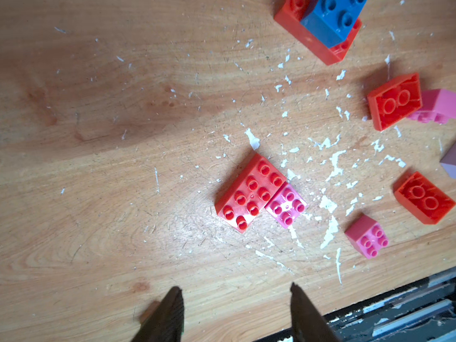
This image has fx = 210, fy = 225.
If someone viewed this photo upside down, would the pink brick at column 366, row 235 look lower than the blue brick at column 329, row 19 to them? -> No
Is the pink brick at column 366, row 235 neither left of the centre nor in the exact middle of the photo? -> Yes
If you push the blue brick at column 329, row 19 sideways from its right side, as seen from the camera, does it move toward the gripper or away from the gripper? -> Toward the gripper
Compared with the blue brick at column 329, row 19, does the pink brick at column 366, row 235 have more room between it and the photo's bottom edge? -> No
